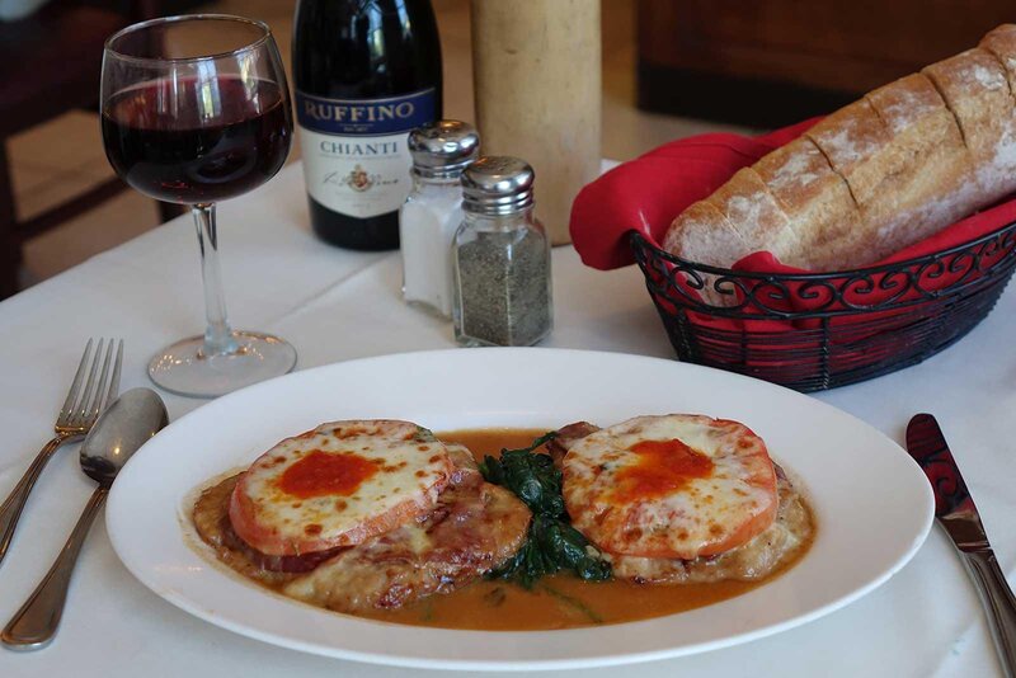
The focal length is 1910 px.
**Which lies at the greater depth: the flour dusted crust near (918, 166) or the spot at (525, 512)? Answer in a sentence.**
It's the flour dusted crust near (918, 166).

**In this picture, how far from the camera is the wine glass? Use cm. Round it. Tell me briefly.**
Around 84 cm.

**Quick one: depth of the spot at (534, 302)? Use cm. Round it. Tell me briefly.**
Roughly 89 cm.

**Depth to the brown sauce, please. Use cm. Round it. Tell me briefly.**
About 69 cm.

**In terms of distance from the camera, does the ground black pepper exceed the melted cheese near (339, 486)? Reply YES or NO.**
YES

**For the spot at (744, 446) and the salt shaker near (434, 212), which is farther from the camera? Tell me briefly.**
Probably the salt shaker near (434, 212).

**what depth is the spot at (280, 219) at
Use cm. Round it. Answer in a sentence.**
I'd say 107 cm.

